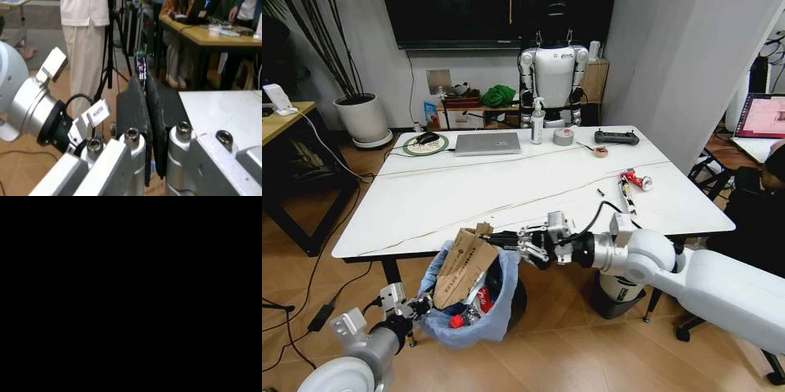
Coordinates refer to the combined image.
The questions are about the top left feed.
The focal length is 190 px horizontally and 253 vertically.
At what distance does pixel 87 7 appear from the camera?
100.4 centimetres

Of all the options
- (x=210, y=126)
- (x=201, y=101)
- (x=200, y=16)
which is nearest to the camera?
(x=210, y=126)

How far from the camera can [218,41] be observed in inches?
57.05

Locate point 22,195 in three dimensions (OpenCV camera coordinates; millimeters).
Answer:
(-761, 514, 1278)

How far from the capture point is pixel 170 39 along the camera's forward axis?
7.660 ft

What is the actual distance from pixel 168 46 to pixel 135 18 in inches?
44.65

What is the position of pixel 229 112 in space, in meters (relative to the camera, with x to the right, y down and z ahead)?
(0.322, 0.034, 0.612)

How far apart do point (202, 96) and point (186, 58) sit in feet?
5.505

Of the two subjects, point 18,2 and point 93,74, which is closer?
point 93,74

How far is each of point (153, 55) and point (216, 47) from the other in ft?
4.833

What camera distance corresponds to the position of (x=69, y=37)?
1.051 meters

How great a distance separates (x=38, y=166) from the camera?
1.460 m

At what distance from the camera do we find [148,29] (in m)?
2.979

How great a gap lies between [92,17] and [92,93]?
1.162 feet

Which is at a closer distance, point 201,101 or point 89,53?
point 201,101

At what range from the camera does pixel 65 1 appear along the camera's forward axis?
1.005 metres

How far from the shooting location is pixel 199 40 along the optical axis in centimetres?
145.4
